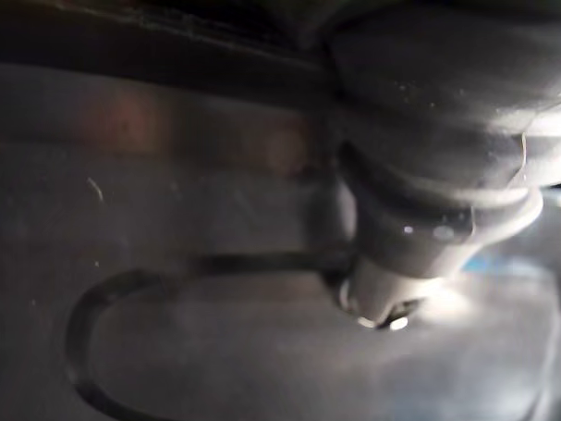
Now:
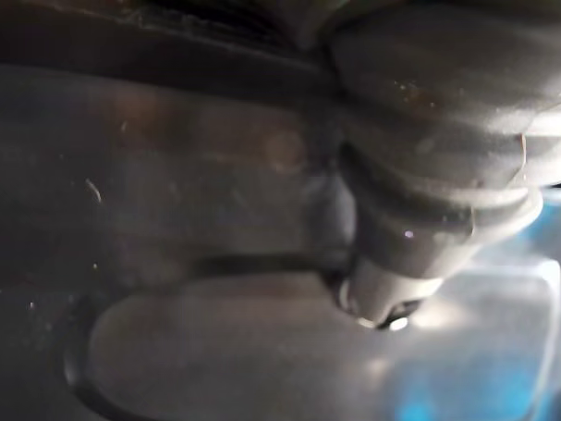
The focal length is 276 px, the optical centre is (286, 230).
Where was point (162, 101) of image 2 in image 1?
moved
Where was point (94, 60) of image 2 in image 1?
on the gripper
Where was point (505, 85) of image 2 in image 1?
on the gripper
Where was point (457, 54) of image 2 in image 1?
on the gripper
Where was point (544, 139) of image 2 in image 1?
on the gripper
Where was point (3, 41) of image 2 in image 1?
on the gripper
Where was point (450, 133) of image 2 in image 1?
moved
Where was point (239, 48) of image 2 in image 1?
on the gripper
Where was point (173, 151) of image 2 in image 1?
moved
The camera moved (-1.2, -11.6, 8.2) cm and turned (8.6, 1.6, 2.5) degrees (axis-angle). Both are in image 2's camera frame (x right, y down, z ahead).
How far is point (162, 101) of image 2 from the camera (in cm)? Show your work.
Same point in image 1: it moved, so can't triangulate
Depth by eye ≈ 8.6 cm
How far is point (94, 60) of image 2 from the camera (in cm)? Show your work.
Same point in image 1: it moves with the camera, so can't triangulate
Depth by eye ≈ 7.5 cm
